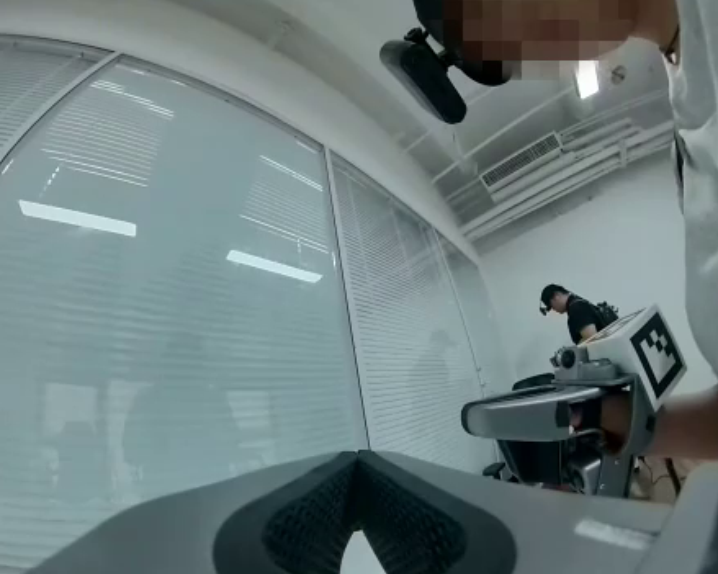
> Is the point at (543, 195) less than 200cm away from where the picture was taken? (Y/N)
N
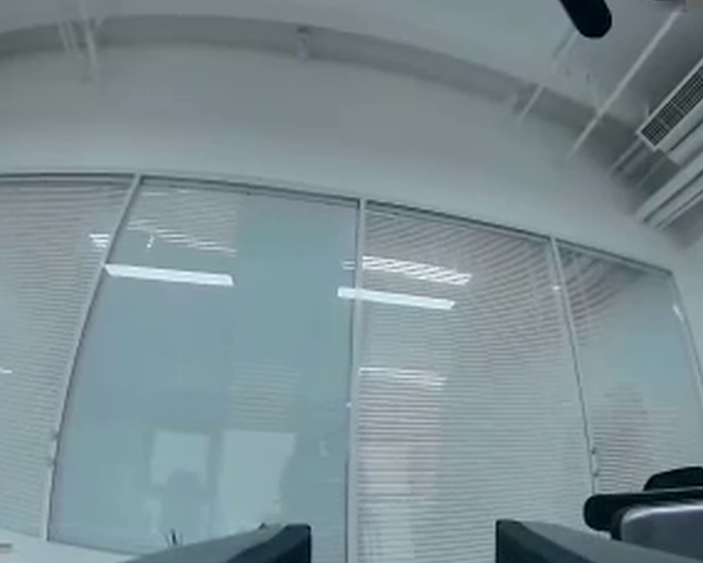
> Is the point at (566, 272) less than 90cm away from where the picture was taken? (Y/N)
N
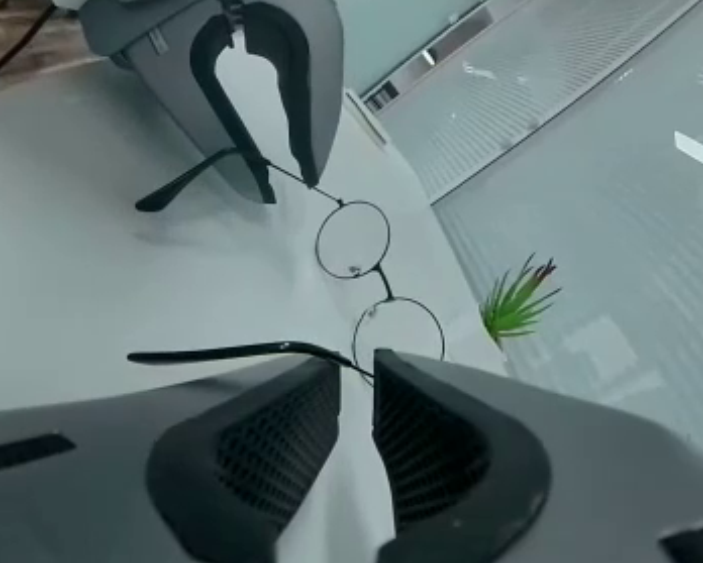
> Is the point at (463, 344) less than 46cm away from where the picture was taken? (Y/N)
Y
